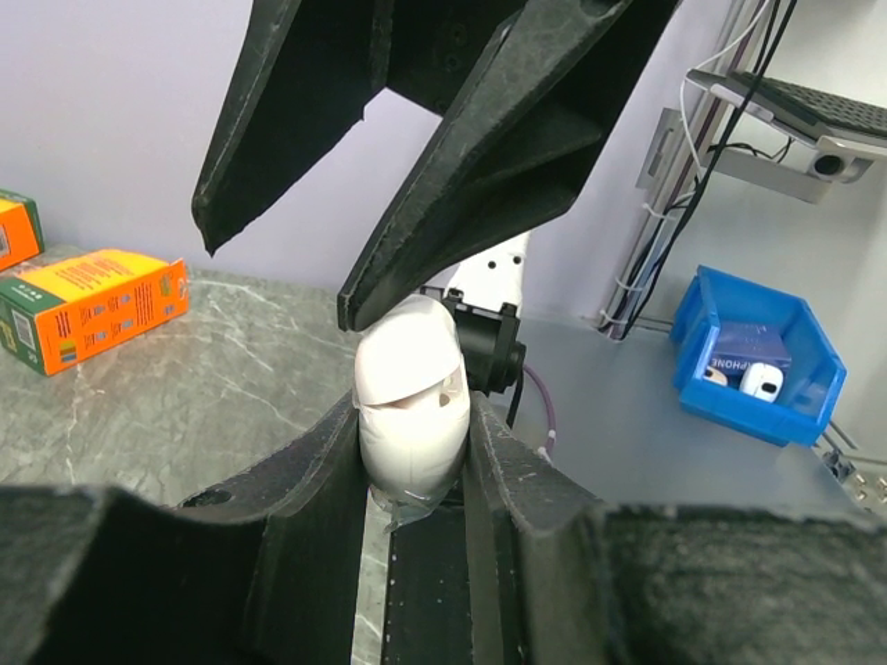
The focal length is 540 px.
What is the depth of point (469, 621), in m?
0.385
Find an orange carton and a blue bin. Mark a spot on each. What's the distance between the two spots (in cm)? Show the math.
Orange carton: at (69, 311), depth ≈ 48.9 cm
Blue bin: at (743, 304), depth ≈ 77.7 cm
Offset across the image ≈ 77.4 cm
Depth offset = 77.7 − 48.9 = 28.8 cm
Straight-line distance = √(offset across the image² + depth offset²) = √(77.4² + 28.8²) = 82.6 cm
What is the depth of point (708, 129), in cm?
63.0
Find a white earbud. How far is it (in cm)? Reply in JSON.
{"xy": [762, 380], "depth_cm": 68.8}
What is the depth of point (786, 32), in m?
0.633
